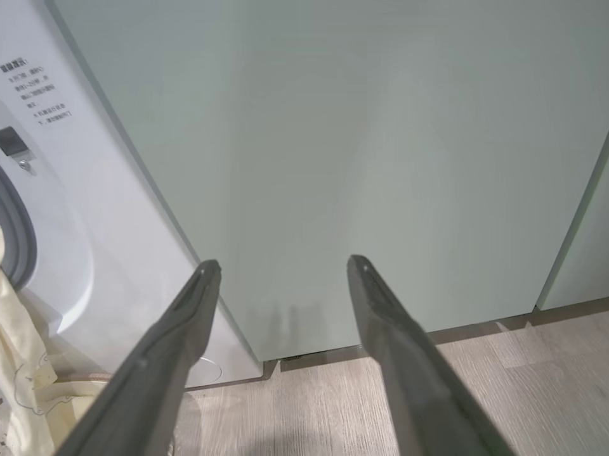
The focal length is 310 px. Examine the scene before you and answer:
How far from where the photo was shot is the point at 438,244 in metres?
0.35

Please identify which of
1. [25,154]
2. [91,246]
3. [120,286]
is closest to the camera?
[25,154]

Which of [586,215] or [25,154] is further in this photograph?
[586,215]

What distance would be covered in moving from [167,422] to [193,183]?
229 mm

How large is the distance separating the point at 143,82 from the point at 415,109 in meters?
0.21

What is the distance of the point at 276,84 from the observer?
0.738 ft

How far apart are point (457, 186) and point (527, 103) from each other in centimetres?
8.5

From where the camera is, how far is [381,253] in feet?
1.15

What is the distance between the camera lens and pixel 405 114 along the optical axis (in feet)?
0.82

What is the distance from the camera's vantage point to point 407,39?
0.22m

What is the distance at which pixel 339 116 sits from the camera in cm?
24.6

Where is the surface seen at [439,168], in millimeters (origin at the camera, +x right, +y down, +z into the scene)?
(121, -54, 287)

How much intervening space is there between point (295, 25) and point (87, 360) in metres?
0.51

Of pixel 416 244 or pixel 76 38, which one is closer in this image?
pixel 76 38

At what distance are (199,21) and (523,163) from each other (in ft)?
0.98

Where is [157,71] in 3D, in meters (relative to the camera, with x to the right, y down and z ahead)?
(-0.103, -0.110, 0.209)

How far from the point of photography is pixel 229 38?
0.20m

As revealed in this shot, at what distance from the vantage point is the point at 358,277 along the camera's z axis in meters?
0.10

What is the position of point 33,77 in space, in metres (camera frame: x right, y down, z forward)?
(-0.192, -0.107, 0.200)

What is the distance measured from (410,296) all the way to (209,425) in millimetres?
385

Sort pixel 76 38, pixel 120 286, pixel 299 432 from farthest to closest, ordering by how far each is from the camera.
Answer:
pixel 299 432 → pixel 120 286 → pixel 76 38

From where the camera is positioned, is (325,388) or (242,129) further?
(325,388)

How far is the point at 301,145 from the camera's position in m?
0.26
